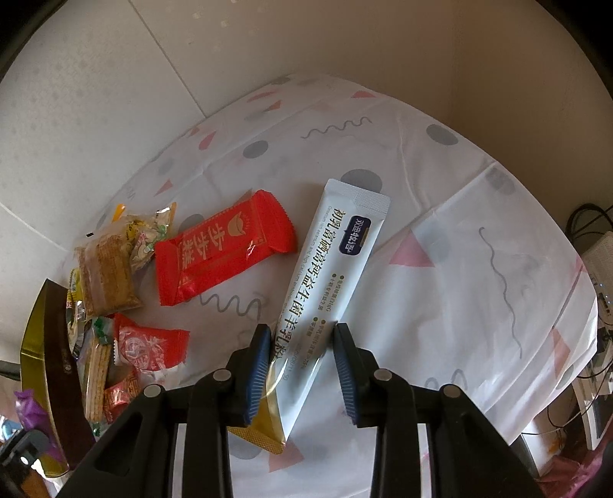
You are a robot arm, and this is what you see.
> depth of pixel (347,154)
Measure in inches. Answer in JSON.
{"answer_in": 7.5}
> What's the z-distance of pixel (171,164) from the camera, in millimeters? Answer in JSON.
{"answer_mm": 265}
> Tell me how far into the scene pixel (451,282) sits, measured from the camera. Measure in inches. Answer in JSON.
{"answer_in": 5.0}
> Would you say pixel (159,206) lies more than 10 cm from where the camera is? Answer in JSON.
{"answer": true}
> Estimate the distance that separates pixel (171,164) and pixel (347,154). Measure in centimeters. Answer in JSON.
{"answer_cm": 23.4}
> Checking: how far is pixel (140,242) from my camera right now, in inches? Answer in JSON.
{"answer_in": 7.1}
